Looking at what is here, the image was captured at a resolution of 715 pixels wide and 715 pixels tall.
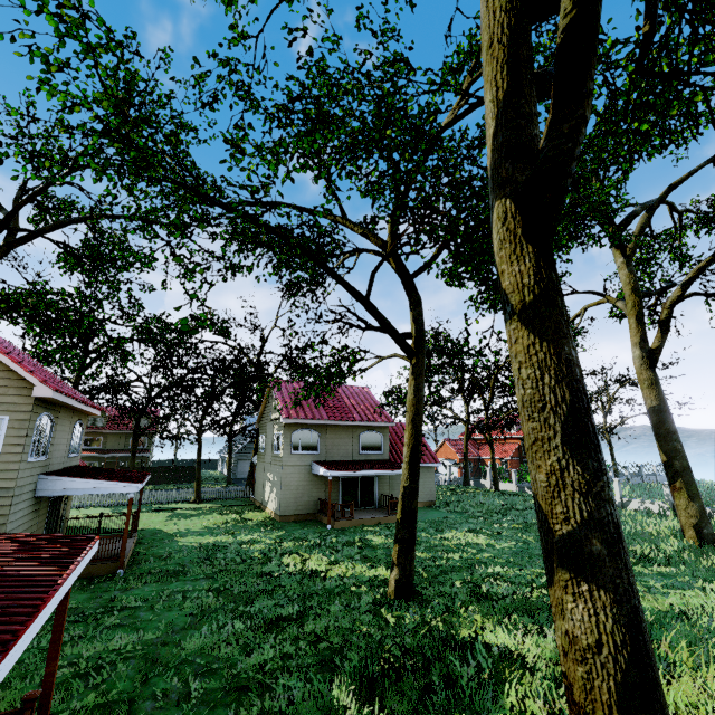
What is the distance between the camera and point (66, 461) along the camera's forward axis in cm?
1563

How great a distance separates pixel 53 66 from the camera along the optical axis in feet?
25.9

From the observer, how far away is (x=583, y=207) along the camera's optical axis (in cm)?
1645

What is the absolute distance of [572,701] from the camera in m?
3.82

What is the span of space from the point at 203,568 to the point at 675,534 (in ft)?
73.1

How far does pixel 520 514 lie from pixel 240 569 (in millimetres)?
18916

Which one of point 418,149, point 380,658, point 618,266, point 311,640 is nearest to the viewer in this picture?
point 380,658

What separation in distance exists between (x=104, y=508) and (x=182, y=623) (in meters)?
22.1

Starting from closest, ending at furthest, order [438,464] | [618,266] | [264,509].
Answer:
[618,266] < [264,509] < [438,464]

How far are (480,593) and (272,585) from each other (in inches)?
270

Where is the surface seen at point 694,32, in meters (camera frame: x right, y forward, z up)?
(5.80, 6.16, 5.59)

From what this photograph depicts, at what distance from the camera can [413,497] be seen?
39.0 ft

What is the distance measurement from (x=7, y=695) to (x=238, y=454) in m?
42.5

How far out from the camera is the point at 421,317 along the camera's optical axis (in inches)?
549

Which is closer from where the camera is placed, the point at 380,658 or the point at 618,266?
the point at 380,658

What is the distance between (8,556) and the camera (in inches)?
176

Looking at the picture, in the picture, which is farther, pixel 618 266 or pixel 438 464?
pixel 438 464

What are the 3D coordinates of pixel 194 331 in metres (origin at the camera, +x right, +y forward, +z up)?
(-2.76, 6.06, 0.45)

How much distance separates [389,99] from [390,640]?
14.3m

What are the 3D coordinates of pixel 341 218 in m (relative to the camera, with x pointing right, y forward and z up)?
(-0.74, 16.25, 6.32)

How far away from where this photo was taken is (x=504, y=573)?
13523mm

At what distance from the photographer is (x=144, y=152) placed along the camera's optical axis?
9.28 m
